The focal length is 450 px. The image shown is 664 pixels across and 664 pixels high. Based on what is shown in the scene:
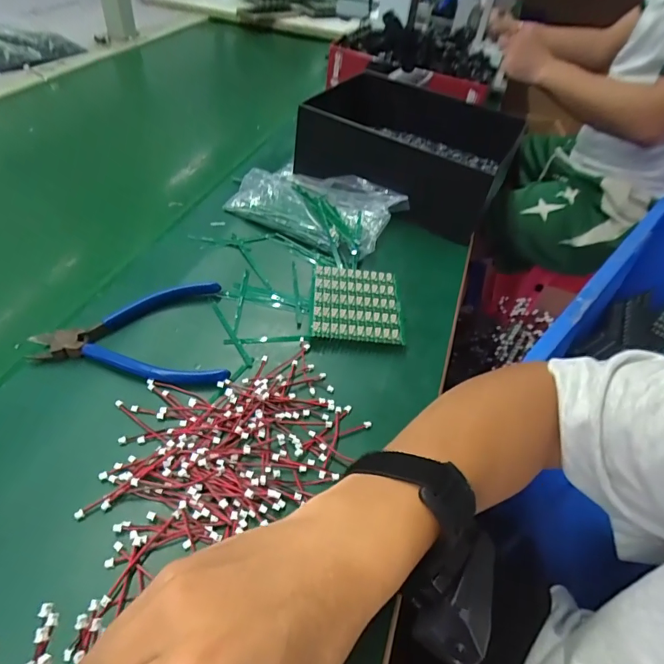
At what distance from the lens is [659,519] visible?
27.9cm

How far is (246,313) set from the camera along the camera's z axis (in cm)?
39.9

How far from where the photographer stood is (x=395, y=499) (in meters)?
0.22

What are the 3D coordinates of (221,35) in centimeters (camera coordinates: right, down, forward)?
(-30.1, -81.0, 123.1)

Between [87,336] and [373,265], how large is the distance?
27.0cm

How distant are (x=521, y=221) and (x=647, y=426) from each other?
0.81m

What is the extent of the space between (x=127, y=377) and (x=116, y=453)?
6.3cm

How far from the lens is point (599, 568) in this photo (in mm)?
506

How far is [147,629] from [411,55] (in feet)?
2.54

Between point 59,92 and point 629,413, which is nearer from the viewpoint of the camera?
point 629,413

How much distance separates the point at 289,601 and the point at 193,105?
147.7 cm

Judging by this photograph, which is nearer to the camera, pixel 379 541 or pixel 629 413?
pixel 379 541

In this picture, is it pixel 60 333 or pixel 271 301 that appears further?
pixel 271 301

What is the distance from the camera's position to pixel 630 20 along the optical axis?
1.14 meters

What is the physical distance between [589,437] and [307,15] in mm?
1289

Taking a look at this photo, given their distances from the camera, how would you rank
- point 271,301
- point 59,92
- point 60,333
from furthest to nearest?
point 59,92 → point 271,301 → point 60,333

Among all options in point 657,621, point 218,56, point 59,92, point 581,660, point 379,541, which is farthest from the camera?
point 218,56

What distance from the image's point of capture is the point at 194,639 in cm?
14.6

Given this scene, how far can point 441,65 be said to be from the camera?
70.9 centimetres

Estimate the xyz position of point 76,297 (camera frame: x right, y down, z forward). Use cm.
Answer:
(-22.8, -3.1, 40.3)

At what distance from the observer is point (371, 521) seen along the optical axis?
0.20 meters

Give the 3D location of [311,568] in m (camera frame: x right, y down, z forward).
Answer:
(-0.008, 0.095, 0.182)

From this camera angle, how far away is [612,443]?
0.903 ft
